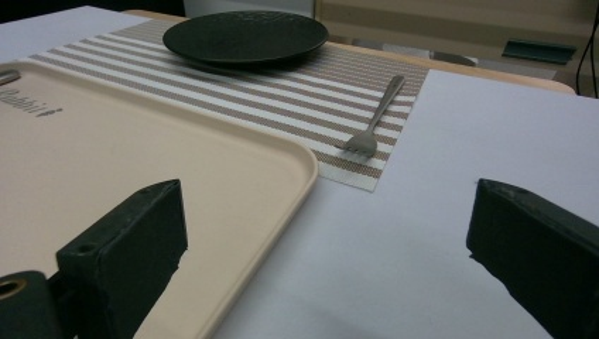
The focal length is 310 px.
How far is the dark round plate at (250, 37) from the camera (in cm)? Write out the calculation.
Actual span ≈ 20.2 cm
Opposite edges: (163, 37), (327, 37)
Span in the image = 327 − 163 = 164 px
Depth = focal length × actual span ÷ span in the image = 310 × 20.2 ÷ 164 = 38.2 cm
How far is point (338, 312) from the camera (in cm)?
14.3
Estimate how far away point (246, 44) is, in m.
0.40
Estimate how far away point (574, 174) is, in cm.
22.5
